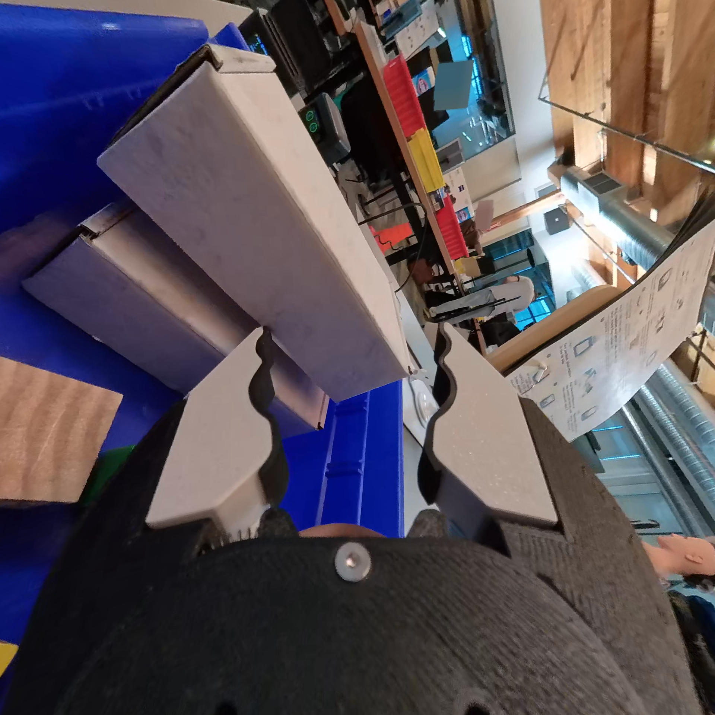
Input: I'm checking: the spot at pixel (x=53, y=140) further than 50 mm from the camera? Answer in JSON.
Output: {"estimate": true}
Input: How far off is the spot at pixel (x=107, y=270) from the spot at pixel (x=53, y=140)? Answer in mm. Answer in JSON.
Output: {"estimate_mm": 46}
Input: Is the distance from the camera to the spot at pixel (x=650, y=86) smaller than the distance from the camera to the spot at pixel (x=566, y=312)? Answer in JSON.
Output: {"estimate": false}
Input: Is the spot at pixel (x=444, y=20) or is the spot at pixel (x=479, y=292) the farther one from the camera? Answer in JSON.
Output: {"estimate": "spot at pixel (x=444, y=20)"}
